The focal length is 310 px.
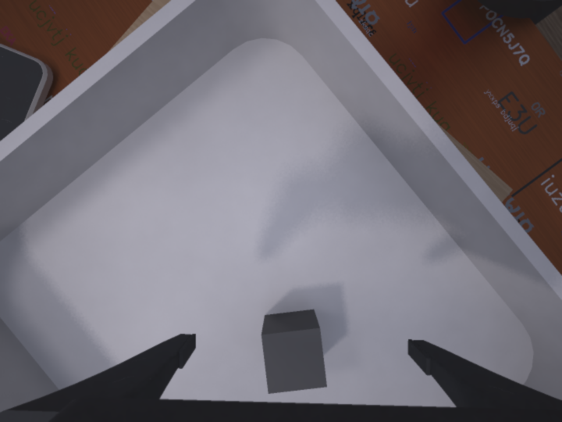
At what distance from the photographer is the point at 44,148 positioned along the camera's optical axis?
164mm

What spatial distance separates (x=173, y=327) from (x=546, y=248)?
26.0 cm

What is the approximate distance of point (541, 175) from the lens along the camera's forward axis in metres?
0.21

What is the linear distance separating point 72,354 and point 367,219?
8.61 inches

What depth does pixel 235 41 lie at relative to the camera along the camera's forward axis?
7.92 inches

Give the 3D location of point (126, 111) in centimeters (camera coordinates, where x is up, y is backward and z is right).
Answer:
(6.0, -18.5, -9.2)

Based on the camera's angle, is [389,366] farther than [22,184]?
Yes

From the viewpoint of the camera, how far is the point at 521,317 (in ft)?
0.66

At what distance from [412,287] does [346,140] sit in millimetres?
109

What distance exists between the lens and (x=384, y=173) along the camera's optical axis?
0.683 feet

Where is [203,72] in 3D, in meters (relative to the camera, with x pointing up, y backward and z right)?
(0.093, -0.207, -0.052)

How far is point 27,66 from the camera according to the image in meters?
0.20

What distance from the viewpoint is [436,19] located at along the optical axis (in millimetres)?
212

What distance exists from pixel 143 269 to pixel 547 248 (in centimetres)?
27.6

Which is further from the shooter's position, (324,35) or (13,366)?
(13,366)

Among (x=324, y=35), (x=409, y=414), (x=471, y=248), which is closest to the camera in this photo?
(x=409, y=414)

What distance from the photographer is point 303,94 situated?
0.684 feet
